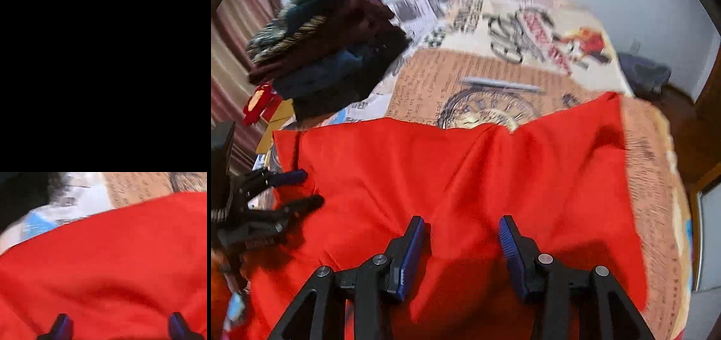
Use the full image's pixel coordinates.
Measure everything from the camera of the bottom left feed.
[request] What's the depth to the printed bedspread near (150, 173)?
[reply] 24.2 centimetres
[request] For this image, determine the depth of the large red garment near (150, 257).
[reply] 12.6 centimetres
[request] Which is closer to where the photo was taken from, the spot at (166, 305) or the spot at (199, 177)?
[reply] the spot at (166, 305)
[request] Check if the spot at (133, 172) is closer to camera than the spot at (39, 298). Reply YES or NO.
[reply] NO
